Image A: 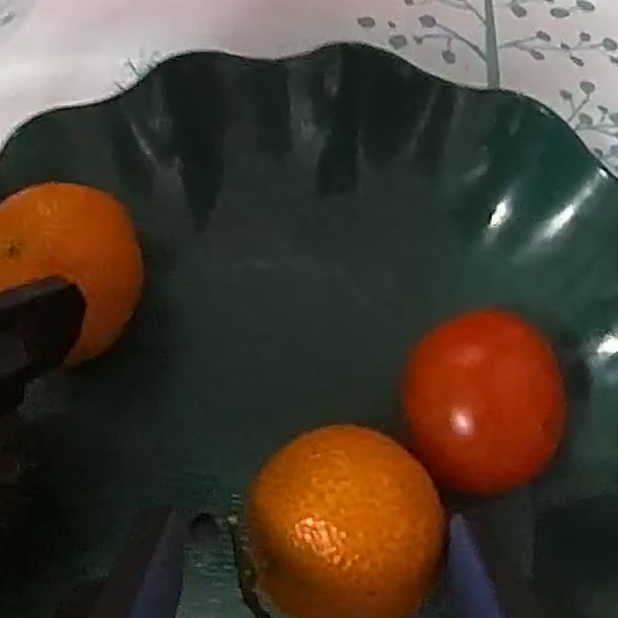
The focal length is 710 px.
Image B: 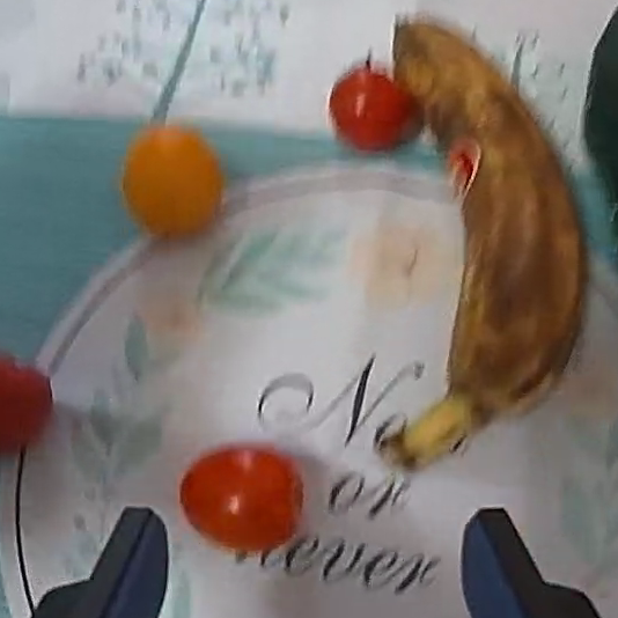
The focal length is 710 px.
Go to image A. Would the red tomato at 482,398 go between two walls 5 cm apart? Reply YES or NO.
YES

